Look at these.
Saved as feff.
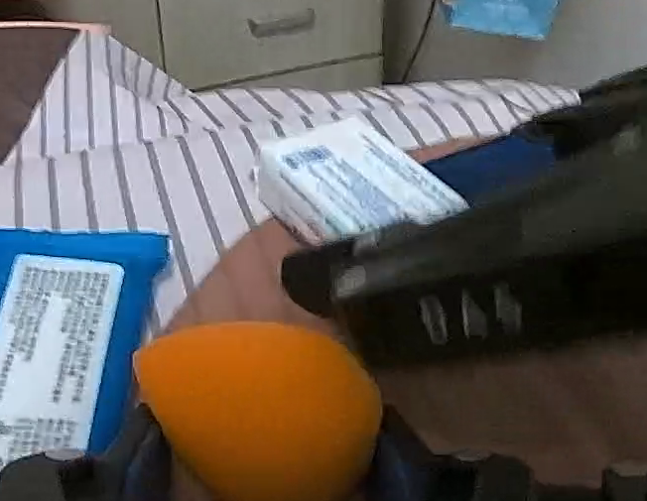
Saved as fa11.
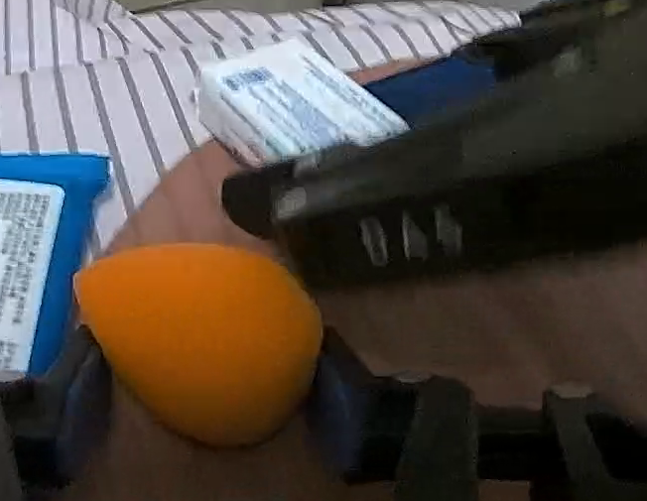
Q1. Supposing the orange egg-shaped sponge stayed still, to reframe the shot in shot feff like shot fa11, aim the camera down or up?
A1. down

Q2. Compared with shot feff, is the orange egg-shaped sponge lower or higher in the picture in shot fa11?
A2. higher

